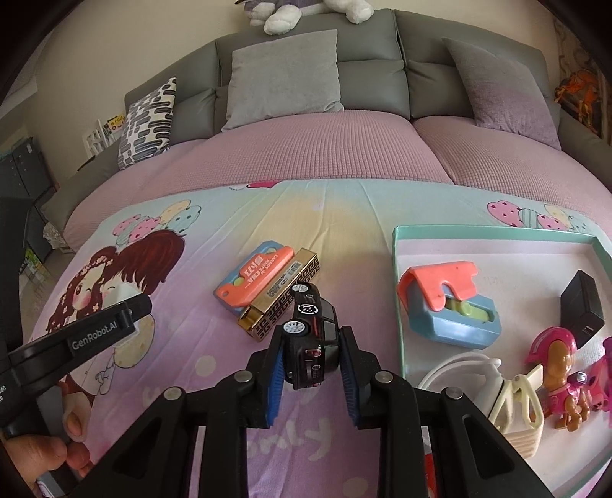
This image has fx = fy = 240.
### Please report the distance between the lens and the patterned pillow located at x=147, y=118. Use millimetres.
about 686 millimetres

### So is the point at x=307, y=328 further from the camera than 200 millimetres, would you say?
no

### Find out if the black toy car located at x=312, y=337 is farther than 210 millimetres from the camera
no

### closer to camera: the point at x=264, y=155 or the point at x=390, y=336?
the point at x=390, y=336

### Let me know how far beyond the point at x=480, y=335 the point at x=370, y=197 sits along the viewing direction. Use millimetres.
about 147 millimetres

